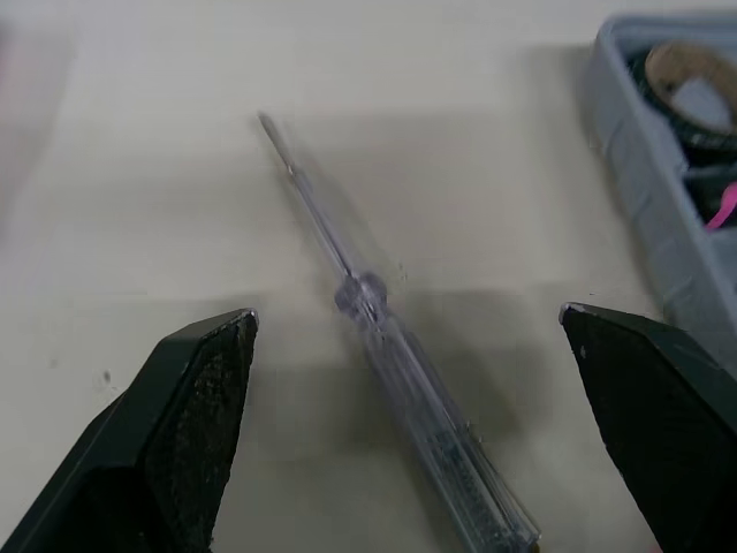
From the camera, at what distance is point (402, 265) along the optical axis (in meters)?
0.122

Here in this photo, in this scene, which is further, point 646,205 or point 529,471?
point 646,205

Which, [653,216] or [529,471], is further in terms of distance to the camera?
[653,216]

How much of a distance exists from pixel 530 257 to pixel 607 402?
52mm

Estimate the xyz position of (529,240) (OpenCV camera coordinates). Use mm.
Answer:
(45, -11, 130)

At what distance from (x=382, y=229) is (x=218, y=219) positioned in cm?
4.6

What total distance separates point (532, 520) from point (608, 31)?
0.499 ft

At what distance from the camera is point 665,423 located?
0.222 ft

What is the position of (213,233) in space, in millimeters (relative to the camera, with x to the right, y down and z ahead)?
(-43, -12, 123)

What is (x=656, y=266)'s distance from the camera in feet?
0.405

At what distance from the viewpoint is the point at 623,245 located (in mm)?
134

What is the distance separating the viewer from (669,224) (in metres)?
0.119

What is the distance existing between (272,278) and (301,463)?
0.046 meters

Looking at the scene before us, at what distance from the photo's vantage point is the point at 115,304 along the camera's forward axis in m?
0.112

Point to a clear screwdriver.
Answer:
(392, 345)

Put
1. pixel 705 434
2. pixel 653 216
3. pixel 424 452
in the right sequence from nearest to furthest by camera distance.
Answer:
pixel 705 434, pixel 424 452, pixel 653 216

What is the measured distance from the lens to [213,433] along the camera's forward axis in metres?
0.075

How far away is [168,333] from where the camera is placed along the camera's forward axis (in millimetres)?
109
